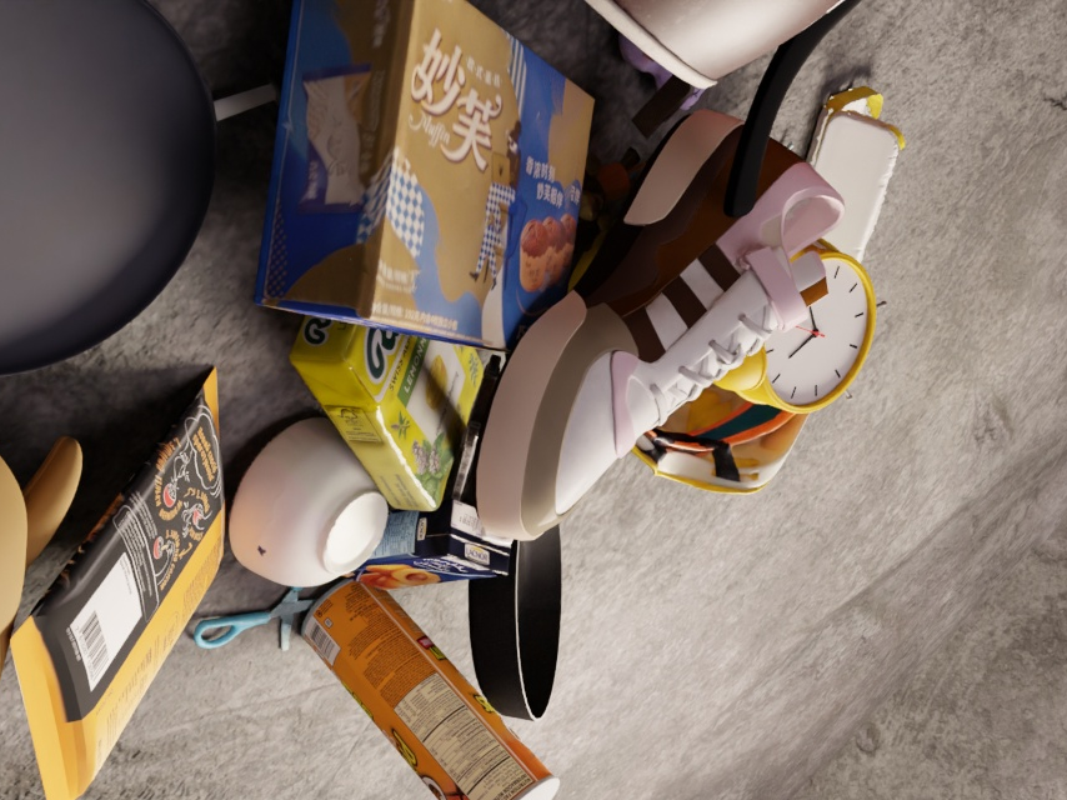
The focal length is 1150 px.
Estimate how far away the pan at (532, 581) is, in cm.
87.5
